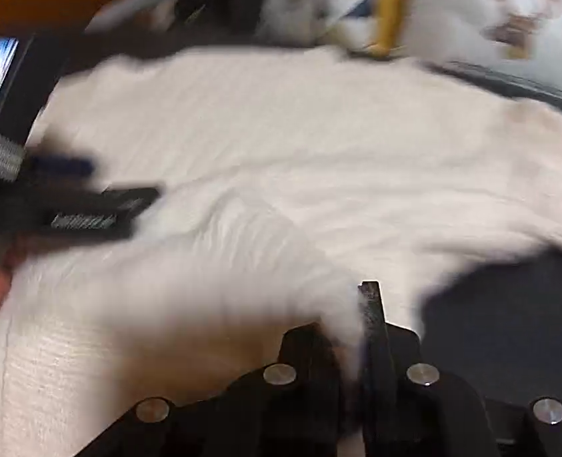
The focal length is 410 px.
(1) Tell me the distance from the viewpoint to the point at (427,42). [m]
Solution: ~0.817 m
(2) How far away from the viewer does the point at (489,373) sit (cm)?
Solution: ~21.0 cm
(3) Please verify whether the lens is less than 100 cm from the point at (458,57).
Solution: yes
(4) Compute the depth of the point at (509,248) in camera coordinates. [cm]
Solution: ~25.8 cm
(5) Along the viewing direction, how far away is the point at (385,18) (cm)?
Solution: ~88.0 cm
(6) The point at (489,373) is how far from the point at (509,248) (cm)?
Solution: ~9.5 cm
